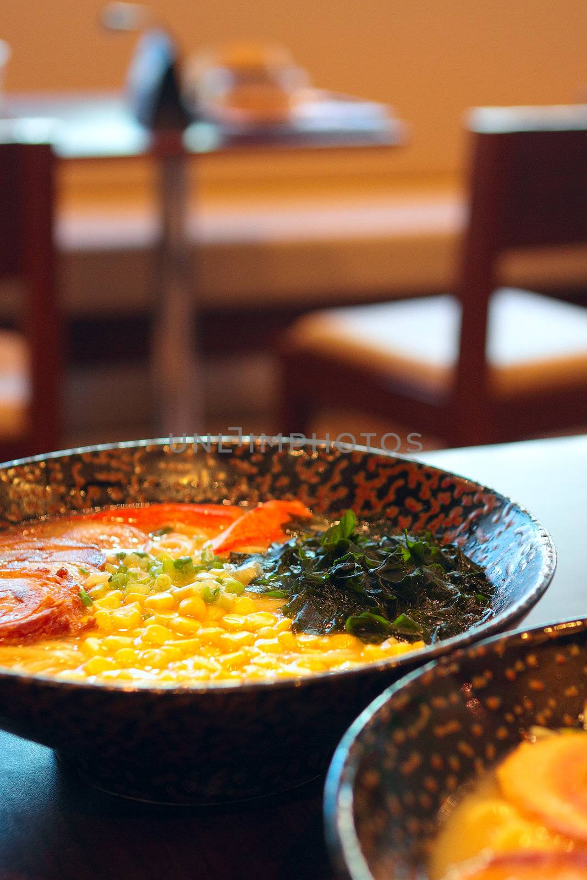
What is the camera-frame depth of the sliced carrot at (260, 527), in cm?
92.0
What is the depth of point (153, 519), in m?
0.951
